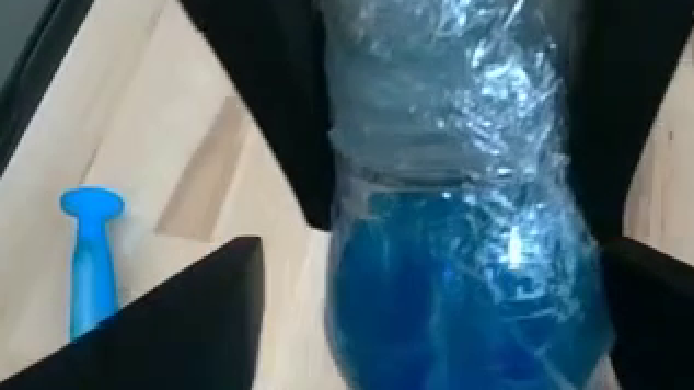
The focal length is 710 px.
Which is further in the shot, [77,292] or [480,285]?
[77,292]

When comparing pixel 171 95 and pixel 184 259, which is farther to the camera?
pixel 171 95

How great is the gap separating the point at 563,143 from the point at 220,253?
49 mm

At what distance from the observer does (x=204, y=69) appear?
1.313 ft

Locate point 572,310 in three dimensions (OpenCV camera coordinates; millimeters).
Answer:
(25, 13, 80)

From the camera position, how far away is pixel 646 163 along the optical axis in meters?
0.323

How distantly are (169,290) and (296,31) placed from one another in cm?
3.4

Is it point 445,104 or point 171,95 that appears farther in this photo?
point 171,95

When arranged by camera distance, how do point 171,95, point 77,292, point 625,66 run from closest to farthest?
point 625,66 → point 77,292 → point 171,95

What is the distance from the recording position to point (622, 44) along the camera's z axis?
0.237ft

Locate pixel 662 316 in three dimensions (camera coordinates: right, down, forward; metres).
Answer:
(0.038, 0.015, 0.086)

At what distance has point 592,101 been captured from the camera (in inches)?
3.04

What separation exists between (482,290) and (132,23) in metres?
0.395

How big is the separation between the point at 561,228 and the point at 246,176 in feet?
0.967

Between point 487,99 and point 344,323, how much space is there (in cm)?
3.3

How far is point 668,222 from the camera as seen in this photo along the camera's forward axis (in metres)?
0.310

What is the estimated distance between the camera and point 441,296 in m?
0.080

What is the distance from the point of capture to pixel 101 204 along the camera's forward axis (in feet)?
1.139

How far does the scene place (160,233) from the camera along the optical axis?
1.179 ft

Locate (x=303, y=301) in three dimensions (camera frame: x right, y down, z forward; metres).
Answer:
(-0.019, 0.048, 0.329)

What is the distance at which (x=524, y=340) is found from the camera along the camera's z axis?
0.259 ft

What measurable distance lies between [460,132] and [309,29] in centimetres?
2.2

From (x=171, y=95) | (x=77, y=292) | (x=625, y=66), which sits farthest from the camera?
(x=171, y=95)
